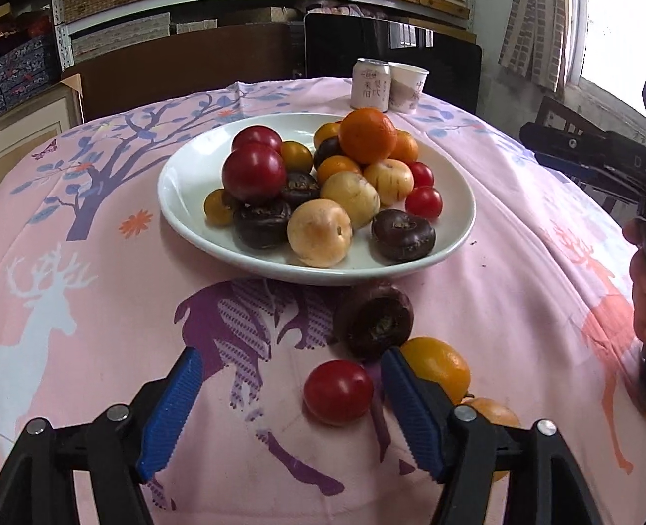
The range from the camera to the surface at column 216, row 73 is 37.2 in.
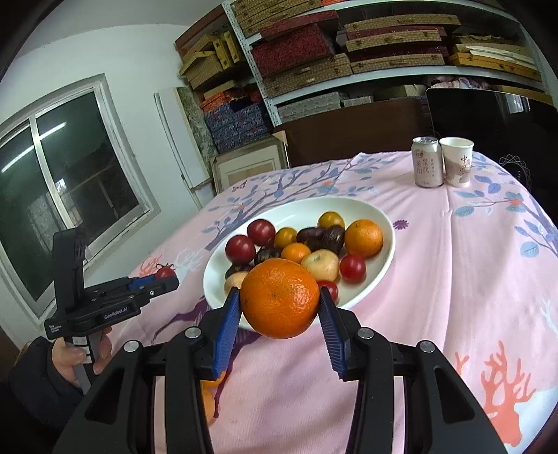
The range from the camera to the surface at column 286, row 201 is 19.6 in.
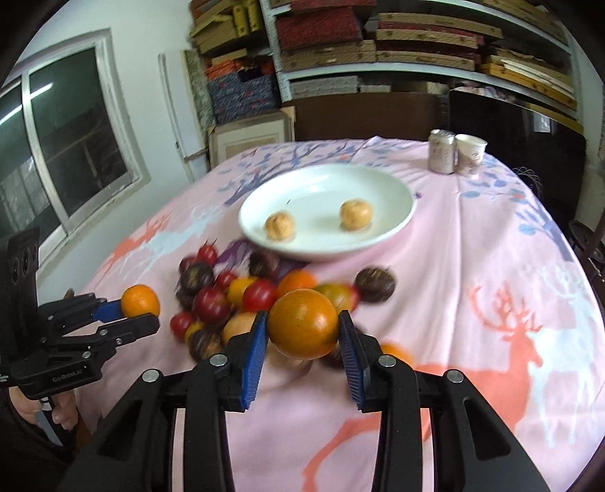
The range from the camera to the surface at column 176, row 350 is 8.2 in.
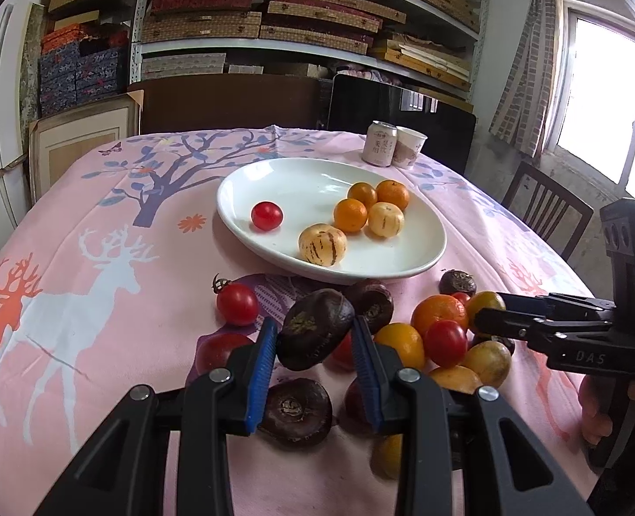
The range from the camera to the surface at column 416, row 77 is 47.1 in.
